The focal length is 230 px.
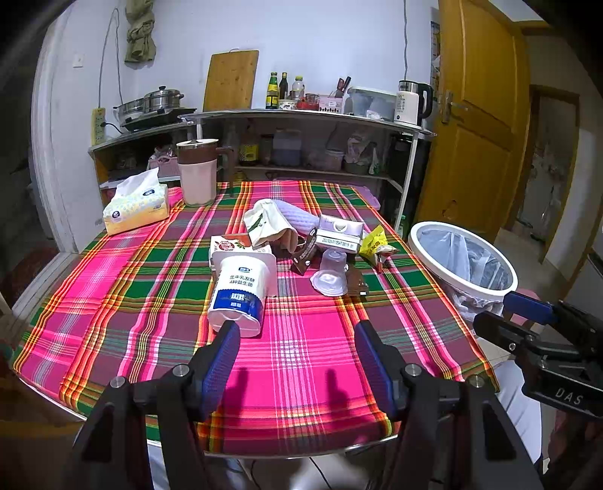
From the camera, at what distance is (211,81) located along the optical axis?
1008 mm

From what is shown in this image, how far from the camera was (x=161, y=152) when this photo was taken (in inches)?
36.19

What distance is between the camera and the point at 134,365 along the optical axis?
0.514 feet

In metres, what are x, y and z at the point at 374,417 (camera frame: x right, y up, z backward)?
(0.057, -0.118, -0.142)

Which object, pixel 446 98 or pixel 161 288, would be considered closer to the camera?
pixel 161 288

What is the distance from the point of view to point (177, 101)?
0.920 meters

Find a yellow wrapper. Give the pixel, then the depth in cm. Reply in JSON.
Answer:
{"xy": [375, 243], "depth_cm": 29.8}

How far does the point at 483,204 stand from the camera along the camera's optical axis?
1.098 m

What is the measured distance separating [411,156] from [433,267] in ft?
2.806

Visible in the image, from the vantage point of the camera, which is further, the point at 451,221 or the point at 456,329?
the point at 451,221

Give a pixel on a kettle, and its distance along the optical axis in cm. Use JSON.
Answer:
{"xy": [411, 102], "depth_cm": 75.5}

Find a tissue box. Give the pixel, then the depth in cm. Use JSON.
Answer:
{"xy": [138, 204], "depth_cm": 33.7}

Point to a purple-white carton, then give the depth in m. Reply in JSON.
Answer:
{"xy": [339, 232], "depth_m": 0.257}

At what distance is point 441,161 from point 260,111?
0.913 meters

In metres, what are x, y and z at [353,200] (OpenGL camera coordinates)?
(0.125, 0.145, -0.510)

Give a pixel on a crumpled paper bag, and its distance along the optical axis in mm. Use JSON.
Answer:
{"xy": [268, 222], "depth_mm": 284}

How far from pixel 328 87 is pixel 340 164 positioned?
20.16 inches

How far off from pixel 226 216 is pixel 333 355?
316 millimetres

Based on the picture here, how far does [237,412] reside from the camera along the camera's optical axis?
0.468 feet

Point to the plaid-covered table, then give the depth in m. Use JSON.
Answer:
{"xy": [302, 339], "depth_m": 0.204}

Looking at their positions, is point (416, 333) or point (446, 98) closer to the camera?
point (416, 333)

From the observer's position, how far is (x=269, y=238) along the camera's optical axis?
269 mm

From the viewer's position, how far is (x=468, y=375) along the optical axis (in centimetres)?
16.3
